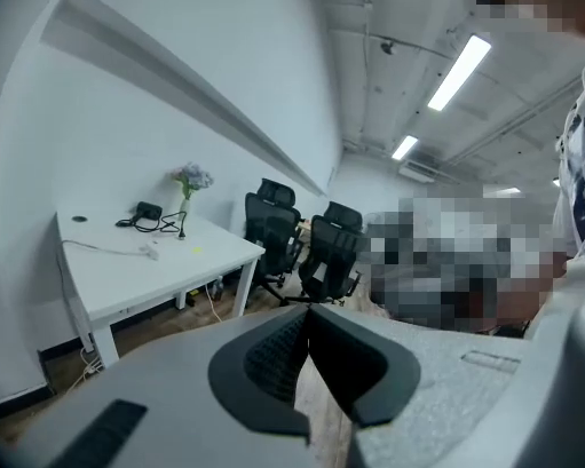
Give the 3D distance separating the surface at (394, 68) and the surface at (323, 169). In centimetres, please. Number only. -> 236.8
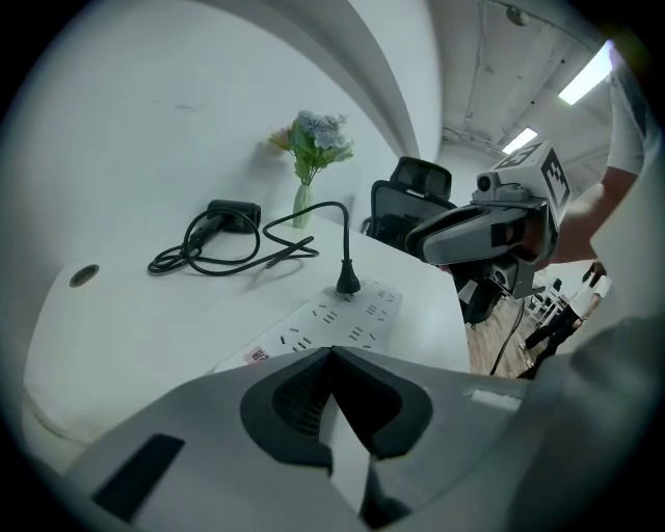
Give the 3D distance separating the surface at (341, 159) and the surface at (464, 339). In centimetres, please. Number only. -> 48.4
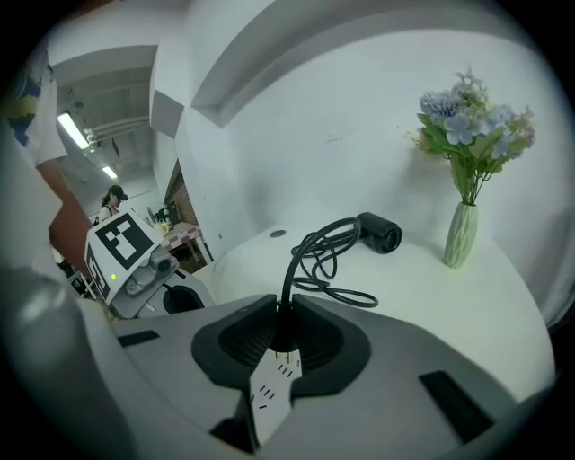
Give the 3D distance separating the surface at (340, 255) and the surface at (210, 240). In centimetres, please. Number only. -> 86.4
